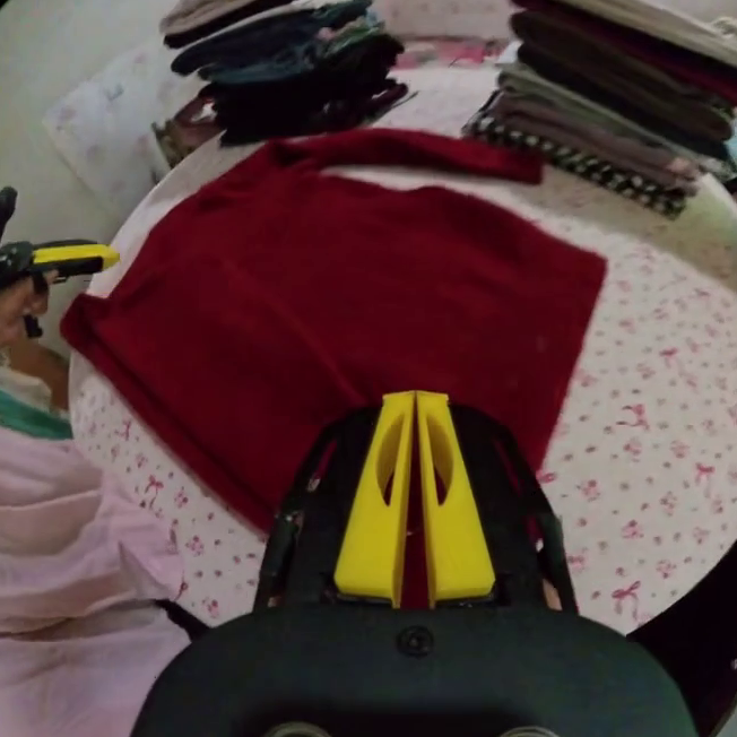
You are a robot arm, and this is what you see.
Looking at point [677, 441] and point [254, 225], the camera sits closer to point [677, 441].
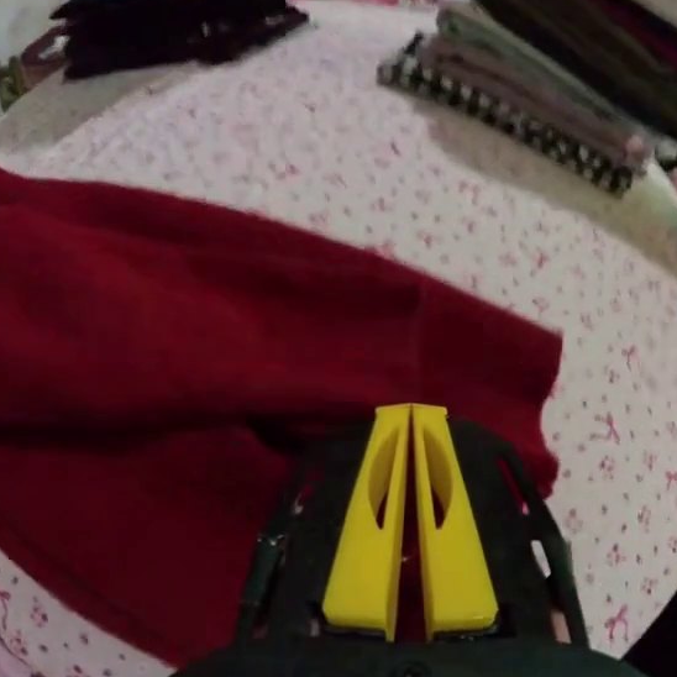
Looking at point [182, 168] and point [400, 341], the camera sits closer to point [400, 341].
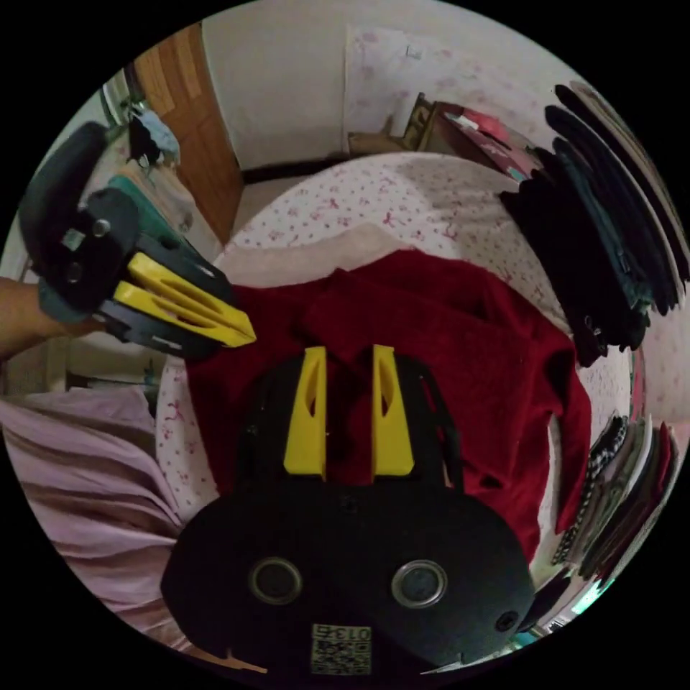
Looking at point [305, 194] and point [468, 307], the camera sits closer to point [468, 307].
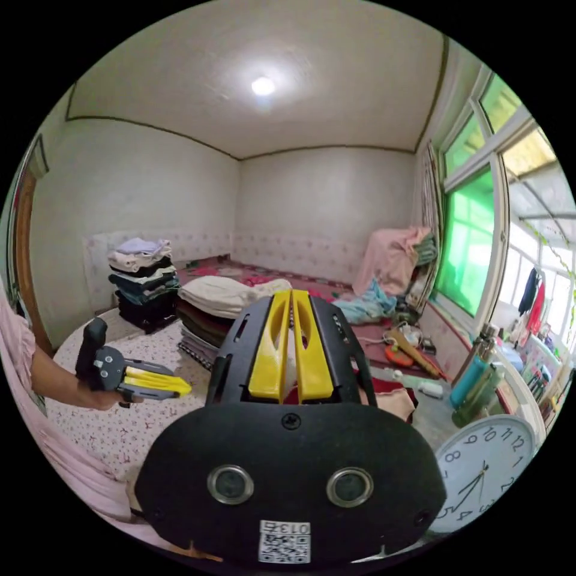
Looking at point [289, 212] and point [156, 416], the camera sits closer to point [156, 416].
